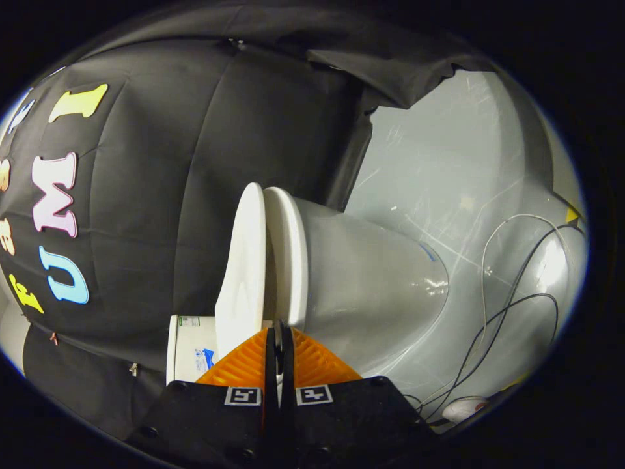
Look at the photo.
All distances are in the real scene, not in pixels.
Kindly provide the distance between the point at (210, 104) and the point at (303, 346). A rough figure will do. ~72 cm
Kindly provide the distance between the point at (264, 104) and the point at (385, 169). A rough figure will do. ~46 cm
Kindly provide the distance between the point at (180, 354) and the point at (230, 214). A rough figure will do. ~50 cm
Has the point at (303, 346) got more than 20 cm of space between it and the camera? No
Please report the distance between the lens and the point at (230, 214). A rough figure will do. ~66 cm
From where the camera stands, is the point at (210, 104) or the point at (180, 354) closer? The point at (180, 354)
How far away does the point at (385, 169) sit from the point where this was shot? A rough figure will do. ~64 cm
